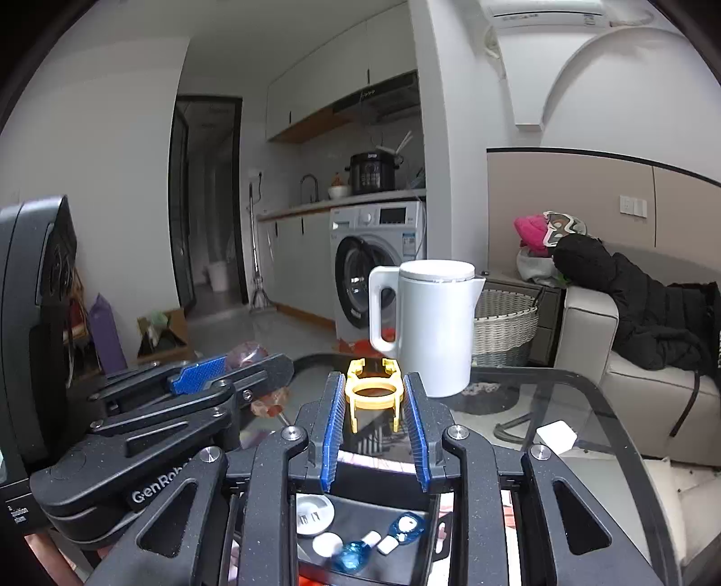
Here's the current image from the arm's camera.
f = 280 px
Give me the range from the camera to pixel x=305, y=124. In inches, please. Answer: Close to 75.2 in.
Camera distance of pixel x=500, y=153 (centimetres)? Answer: 130.1 cm.
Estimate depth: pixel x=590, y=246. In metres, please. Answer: 0.787 m from the camera.
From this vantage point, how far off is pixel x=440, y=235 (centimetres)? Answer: The depth is 116.2 cm.
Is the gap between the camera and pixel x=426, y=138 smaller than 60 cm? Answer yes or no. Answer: no
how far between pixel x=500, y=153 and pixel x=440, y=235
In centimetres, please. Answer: Best guess: 75.3 cm.
